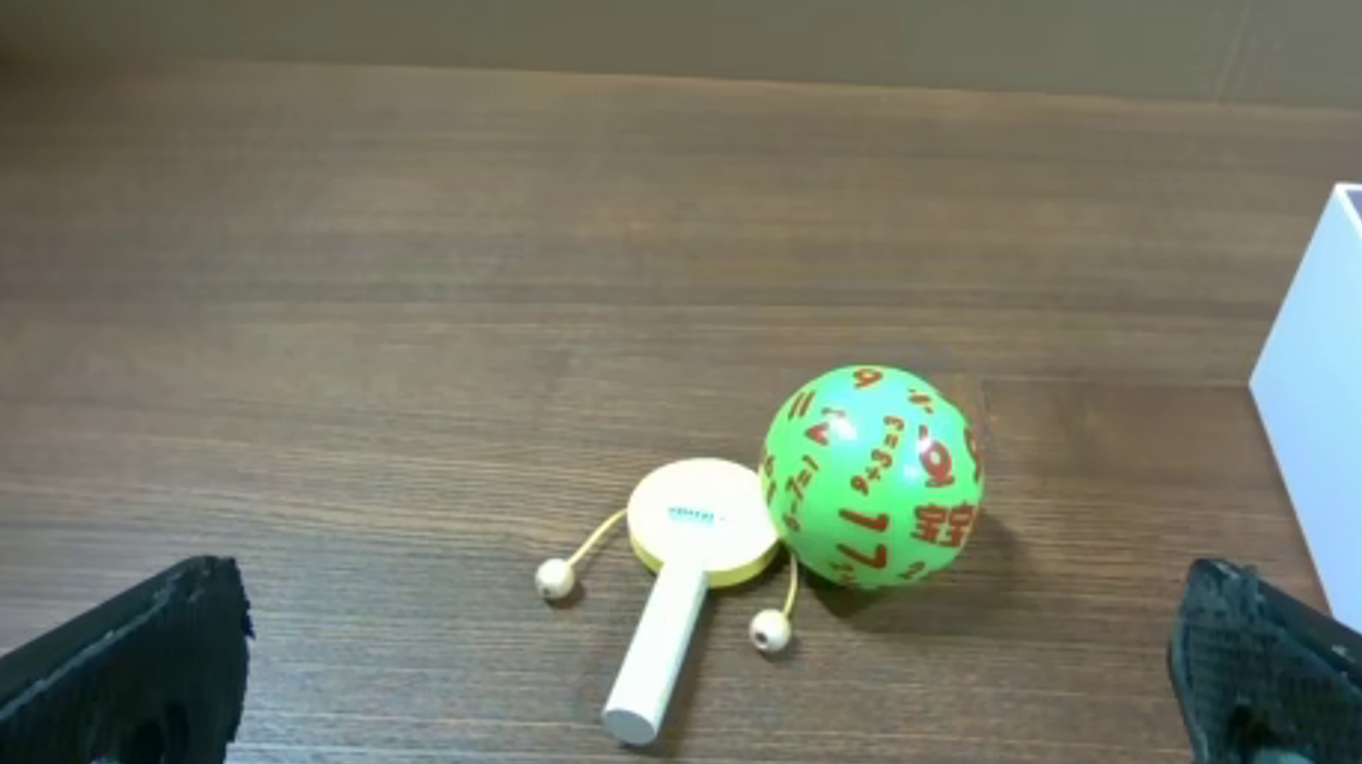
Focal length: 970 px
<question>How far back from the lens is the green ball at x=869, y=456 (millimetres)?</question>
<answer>263 mm</answer>
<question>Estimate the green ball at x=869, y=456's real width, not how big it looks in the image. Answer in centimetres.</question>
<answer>6.1 cm</answer>
